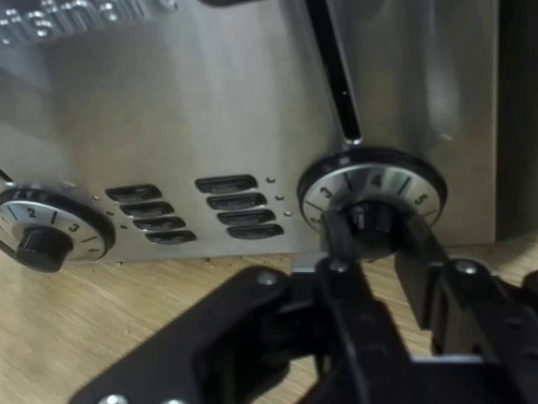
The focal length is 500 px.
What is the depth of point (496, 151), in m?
0.148
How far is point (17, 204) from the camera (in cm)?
19.0
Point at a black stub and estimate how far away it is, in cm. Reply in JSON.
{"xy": [43, 251], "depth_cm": 19.7}
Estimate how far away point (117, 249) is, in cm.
22.2
